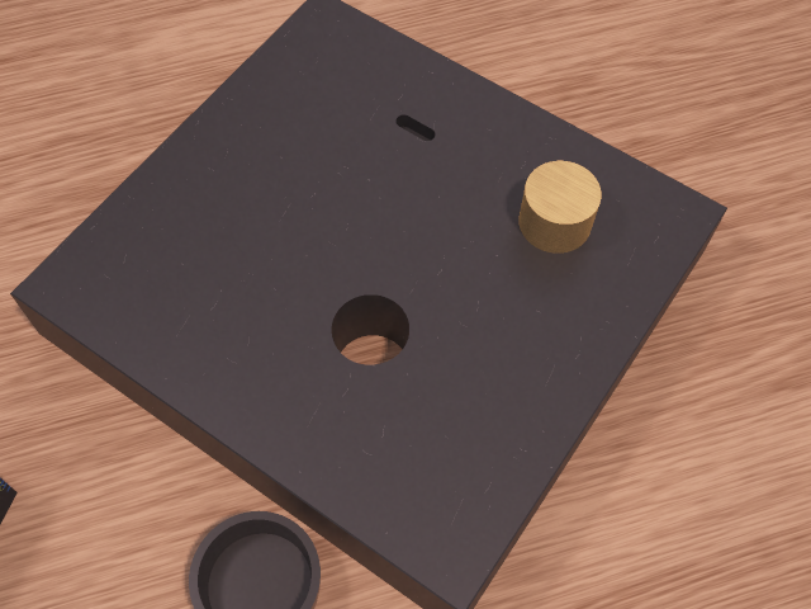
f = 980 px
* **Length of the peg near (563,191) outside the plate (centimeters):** 2 cm
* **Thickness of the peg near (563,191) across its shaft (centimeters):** 3 cm
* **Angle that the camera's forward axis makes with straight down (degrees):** 28°
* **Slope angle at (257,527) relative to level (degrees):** 85°
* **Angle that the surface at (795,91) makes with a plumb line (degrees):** 90°
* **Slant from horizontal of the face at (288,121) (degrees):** 0°
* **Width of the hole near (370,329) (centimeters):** 3 cm
